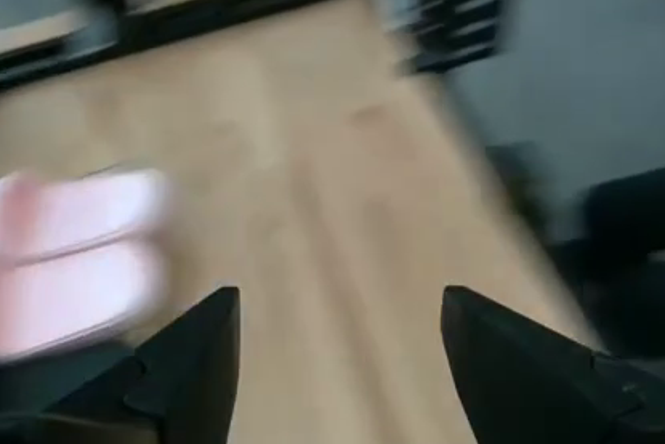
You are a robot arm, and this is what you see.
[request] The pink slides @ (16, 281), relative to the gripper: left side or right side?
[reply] left
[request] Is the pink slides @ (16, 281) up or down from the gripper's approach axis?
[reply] down
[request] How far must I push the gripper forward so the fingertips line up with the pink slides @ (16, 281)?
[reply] 30.0 centimeters
